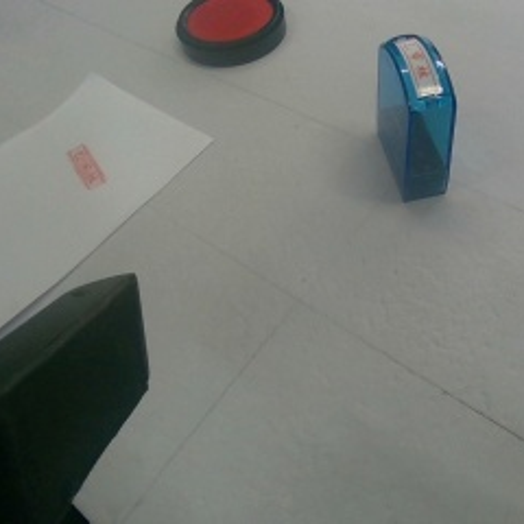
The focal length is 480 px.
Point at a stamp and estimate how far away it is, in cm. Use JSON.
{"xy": [415, 118], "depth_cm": 18.3}
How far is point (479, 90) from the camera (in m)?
0.260
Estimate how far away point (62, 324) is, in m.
0.071
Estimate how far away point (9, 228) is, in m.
0.236
